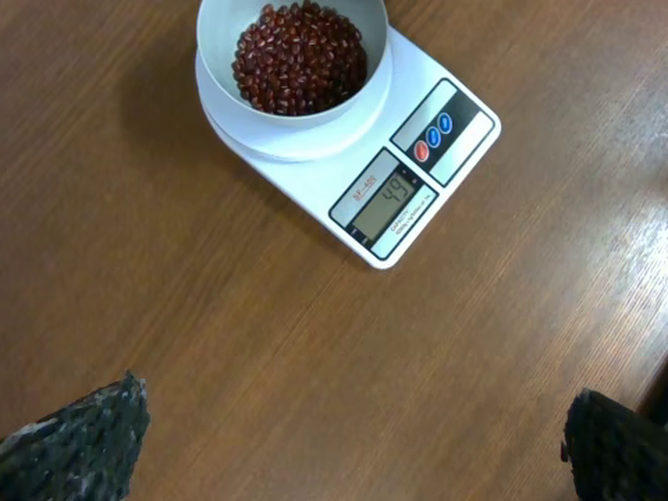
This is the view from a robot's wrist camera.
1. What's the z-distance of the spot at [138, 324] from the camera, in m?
0.349 meters.
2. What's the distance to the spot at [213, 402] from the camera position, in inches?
13.4 inches.
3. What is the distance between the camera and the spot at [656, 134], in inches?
14.0 inches.
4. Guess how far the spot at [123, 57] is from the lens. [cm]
37.8 centimeters.
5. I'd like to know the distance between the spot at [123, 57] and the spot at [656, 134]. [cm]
44.4 centimeters.
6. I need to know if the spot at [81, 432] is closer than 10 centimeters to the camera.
Yes.
